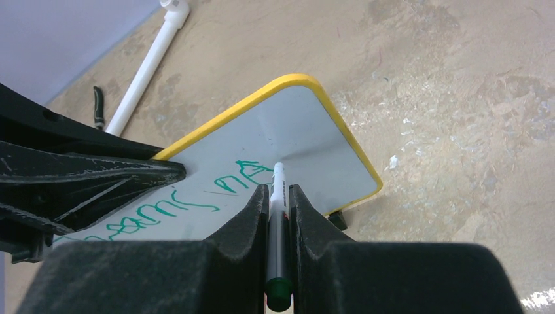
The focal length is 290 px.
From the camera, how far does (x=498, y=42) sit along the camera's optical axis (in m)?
0.31

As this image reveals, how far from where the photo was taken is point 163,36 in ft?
1.72

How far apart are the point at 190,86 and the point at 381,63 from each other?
1.064ft

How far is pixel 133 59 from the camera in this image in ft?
1.94

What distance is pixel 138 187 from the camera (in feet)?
0.62

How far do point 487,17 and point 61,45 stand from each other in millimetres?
797

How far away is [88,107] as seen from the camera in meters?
0.63

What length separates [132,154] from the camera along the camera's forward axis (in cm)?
18.3

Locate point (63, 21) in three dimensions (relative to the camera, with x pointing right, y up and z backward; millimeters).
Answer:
(-455, 290, -582)

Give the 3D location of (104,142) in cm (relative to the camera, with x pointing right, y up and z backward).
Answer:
(-10.8, 1.1, -17.1)

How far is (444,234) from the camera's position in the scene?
30.2 centimetres

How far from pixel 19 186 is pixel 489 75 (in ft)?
1.37

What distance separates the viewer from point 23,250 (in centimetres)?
16.7

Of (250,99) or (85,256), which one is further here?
(250,99)

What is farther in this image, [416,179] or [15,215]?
[416,179]

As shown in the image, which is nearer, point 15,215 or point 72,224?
point 15,215

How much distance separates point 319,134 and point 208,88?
0.34m
